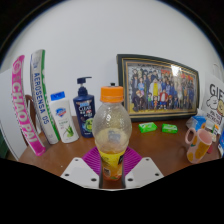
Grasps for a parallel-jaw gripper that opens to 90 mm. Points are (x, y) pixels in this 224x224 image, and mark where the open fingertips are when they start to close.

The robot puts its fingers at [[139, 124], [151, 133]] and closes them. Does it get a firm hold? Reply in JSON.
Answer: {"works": true}

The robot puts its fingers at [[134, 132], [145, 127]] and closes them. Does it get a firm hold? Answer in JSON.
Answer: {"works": false, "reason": "finger_hits_object"}

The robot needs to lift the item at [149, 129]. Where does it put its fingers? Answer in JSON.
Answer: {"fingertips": [[137, 125], [143, 134]]}

